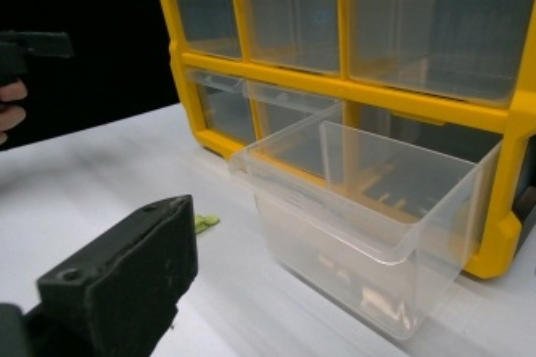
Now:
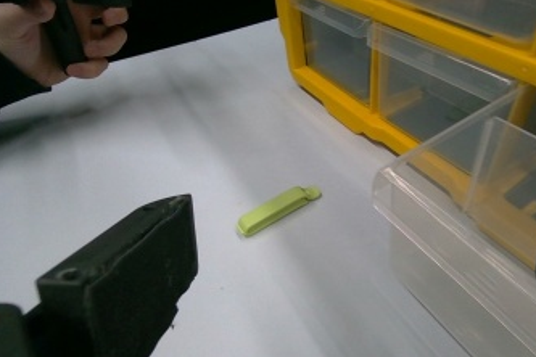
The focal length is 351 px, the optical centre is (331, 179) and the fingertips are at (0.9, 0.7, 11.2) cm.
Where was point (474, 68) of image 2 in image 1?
[313, 96]
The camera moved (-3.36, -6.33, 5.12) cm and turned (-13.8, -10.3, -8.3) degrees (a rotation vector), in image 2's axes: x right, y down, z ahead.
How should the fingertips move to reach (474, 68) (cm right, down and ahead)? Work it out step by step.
In image 1: (313, 96)
Lens distortion: small
Without the rotation = (313, 96) rotated by (13.8, 10.3, 8.3) degrees = (398, 1)
Disparity in x = 398 - 474 = -76 px
Pixels from centre = 398 - 331 = 67 px
Depth = (focal length * move right - pixels from centre * move ahead) / disparity = (351 * (-3.36) - 67 * 5.12) / (-76) = (-1179.36 - 343.04) / (-76) = -1522.4 / (-76) = 20.0 cm
Right of the camera = (x - centre x) * depth / focal length = (474 - 331) * 20.0 / 351 = 8.1 cm
Down from the camera = (y - centre y) * depth / focal length = (68 - 179) * 20.0 / 351 = -6.3 cm
From the fingertips = (right, down, depth) - fingertips = (8.1, -6.3, 20.0) - (0.9, 0.7, 11.2) = (7.2, -7.0, 8.8) cm
If I closed now, would that point be between the fingertips? no
